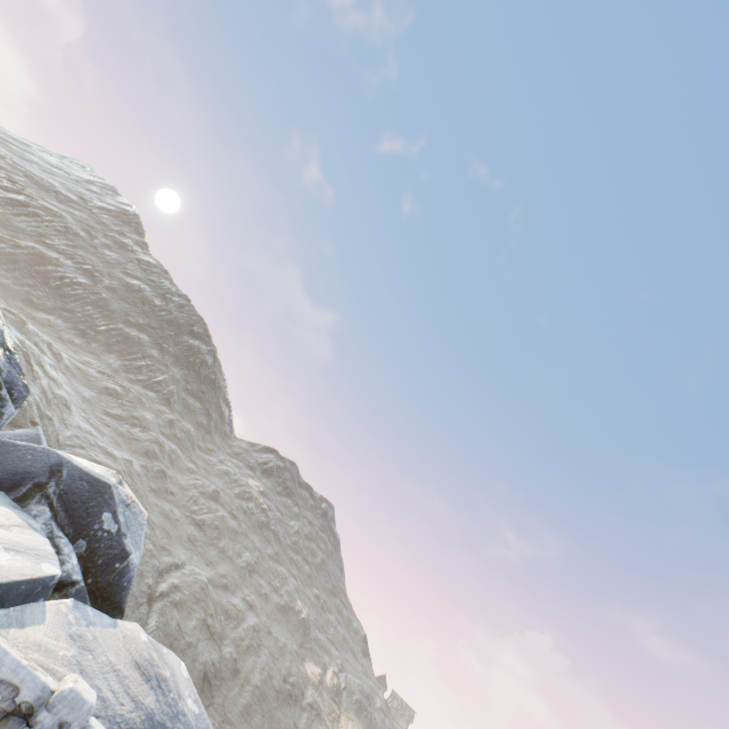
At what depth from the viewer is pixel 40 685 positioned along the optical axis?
20.2 feet

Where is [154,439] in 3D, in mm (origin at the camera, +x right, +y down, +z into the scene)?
(-30738, 10912, 53312)

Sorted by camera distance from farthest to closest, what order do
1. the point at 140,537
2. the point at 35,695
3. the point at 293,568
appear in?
the point at 293,568 > the point at 140,537 > the point at 35,695

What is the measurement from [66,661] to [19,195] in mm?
88767

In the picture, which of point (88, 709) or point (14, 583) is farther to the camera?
point (14, 583)

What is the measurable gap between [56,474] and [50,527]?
256 cm

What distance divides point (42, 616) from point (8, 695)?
400 cm

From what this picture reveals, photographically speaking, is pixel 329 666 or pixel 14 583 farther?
pixel 329 666

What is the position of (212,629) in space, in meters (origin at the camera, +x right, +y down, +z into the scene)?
(-14.00, 24.39, 33.56)

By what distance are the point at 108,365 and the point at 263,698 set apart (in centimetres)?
5519

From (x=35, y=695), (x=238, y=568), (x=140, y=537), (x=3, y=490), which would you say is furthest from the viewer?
(x=238, y=568)

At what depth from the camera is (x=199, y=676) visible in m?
27.5

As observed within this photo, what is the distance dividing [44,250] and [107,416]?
38643mm

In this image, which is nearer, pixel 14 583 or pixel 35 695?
pixel 35 695

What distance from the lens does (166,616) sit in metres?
28.1

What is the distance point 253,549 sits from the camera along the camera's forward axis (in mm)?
59344

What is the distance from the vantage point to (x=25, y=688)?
605cm

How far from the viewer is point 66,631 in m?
9.54

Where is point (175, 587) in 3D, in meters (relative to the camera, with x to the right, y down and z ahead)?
(-16.81, 19.86, 32.50)

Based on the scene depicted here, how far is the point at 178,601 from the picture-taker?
31.0 m

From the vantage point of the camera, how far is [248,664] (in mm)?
34781

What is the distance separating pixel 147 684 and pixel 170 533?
34.2 m

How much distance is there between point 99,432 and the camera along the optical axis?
42000 mm
